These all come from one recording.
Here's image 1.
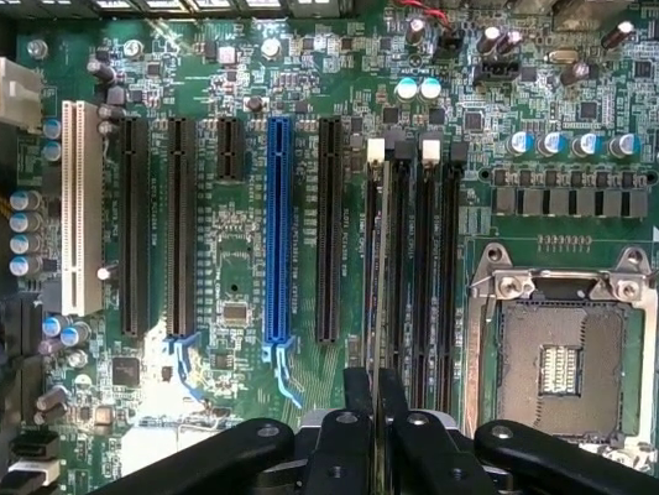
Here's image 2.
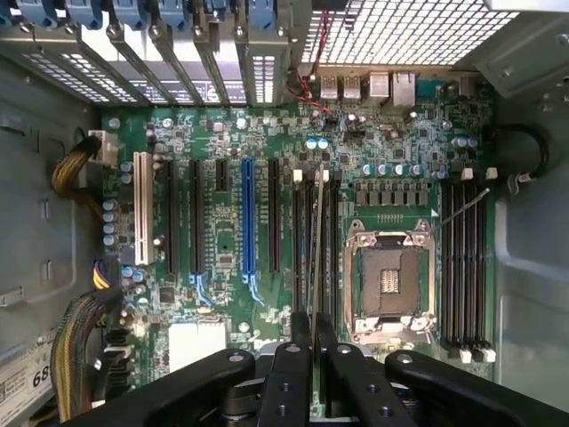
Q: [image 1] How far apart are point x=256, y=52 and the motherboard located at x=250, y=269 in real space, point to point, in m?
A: I'd say 0.090 m.
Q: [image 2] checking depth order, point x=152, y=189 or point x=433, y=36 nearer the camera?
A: Point x=433, y=36, by the look of it.
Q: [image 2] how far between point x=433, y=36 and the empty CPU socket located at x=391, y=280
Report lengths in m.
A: It's about 0.180 m.
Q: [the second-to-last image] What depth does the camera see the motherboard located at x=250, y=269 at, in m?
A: Somewhere near 0.205 m.
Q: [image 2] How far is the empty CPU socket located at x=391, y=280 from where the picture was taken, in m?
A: The depth is 0.288 m.
